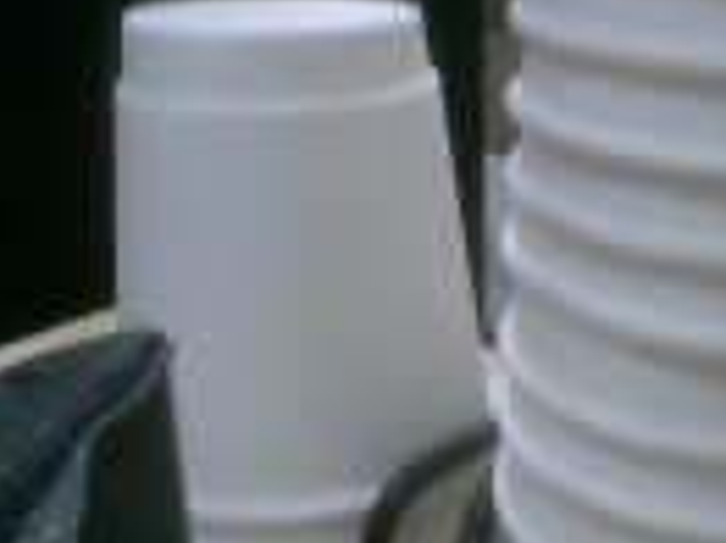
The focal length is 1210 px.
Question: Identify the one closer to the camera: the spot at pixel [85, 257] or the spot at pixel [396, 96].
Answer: the spot at pixel [396, 96]

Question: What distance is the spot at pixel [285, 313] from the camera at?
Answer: approximately 23.9 centimetres

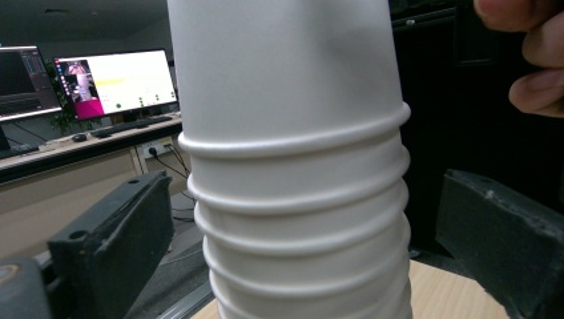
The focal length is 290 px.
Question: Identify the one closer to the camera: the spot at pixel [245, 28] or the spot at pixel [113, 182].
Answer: the spot at pixel [245, 28]

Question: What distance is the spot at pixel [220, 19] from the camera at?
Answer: approximately 7.4 centimetres

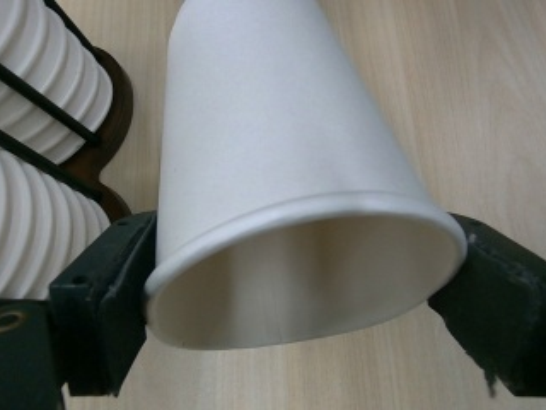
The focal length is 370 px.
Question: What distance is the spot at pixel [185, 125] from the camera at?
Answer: approximately 7.9 centimetres

